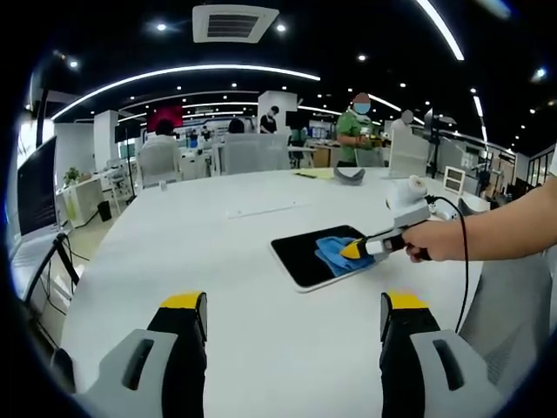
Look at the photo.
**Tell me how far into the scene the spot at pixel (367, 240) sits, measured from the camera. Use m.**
0.304 metres

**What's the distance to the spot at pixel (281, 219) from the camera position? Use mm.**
531 millimetres

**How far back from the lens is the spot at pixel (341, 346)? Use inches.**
7.4 inches

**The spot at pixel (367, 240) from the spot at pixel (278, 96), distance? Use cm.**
667.3 centimetres

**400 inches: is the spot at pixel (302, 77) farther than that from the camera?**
no

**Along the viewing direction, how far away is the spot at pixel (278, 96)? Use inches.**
217.4 inches

